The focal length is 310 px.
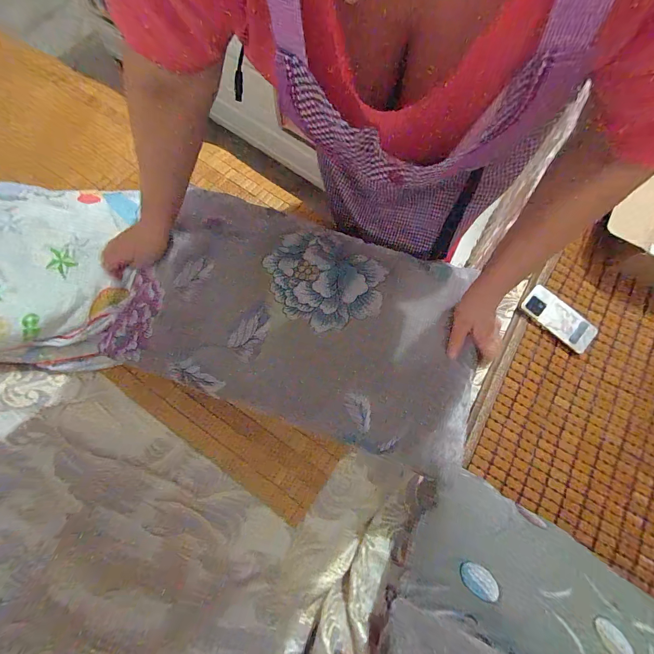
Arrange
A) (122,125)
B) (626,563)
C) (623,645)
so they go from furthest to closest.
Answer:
(122,125)
(626,563)
(623,645)

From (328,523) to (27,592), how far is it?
0.40 meters

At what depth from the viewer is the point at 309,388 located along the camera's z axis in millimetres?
466

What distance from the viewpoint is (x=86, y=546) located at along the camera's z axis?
42.0 centimetres

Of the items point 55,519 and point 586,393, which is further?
point 586,393

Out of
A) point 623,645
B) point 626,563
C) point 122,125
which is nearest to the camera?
point 623,645

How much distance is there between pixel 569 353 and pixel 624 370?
11.4 cm

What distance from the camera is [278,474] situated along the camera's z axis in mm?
568

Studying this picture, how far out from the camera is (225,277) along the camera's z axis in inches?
19.74

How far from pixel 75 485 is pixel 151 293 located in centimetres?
30.3

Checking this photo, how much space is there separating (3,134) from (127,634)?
1.13 metres

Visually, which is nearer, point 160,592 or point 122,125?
point 160,592

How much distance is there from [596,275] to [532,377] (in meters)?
0.28

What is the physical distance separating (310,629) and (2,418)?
596mm

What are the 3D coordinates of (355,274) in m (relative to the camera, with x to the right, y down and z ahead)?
(0.044, -0.081, 0.484)

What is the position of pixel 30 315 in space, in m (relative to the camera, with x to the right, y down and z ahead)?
(-0.506, -0.019, 0.538)

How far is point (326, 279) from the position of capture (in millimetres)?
482

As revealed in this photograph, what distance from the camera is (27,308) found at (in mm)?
536

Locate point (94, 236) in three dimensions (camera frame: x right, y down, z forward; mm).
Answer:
(-428, -167, 579)

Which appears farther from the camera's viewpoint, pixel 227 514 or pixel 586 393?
pixel 586 393

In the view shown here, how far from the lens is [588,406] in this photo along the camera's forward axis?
607 millimetres

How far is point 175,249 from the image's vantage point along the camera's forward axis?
1.669ft

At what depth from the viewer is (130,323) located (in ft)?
1.68
